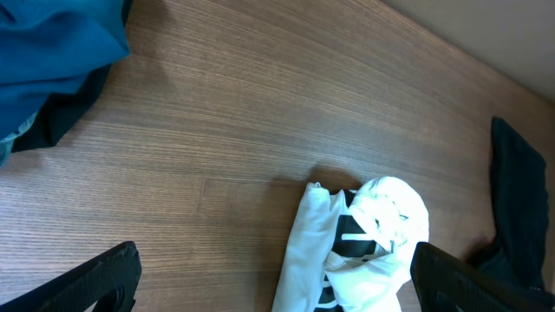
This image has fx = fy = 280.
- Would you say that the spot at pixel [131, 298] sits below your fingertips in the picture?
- Yes.
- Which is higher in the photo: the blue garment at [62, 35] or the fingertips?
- The blue garment at [62, 35].
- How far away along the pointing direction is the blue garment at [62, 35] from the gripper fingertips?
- 0.100 m.
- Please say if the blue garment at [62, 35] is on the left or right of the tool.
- Left.
